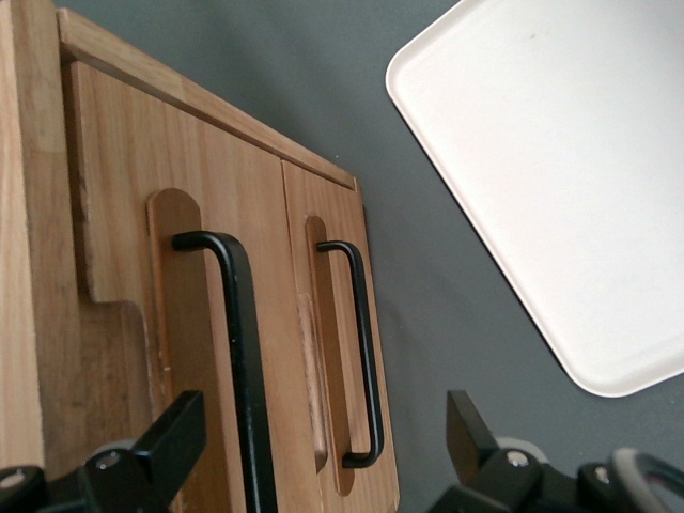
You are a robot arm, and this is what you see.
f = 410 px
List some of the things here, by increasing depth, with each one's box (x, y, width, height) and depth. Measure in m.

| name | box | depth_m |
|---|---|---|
| wooden cabinet | [0, 0, 399, 513] | 0.157 |
| white tray | [387, 0, 297, 397] | 0.375 |

